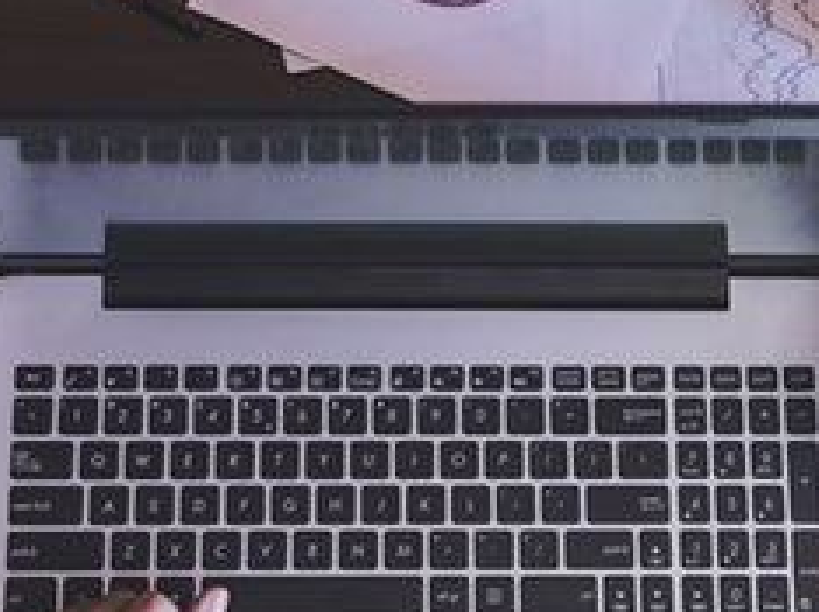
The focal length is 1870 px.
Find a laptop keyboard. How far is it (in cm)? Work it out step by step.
Position in the image: (418, 491)
Edges: (12, 484), (817, 491)
Apparent size = √((817 − 12)² + (491 − 484)²) = 805 px
True size ≈ 33.0 cm
Distance = focal length × true size / apparent size = 1870 × 33.0 / 805 = 76.7 cm
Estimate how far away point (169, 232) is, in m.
0.771
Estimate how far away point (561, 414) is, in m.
0.773
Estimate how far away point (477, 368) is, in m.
0.777
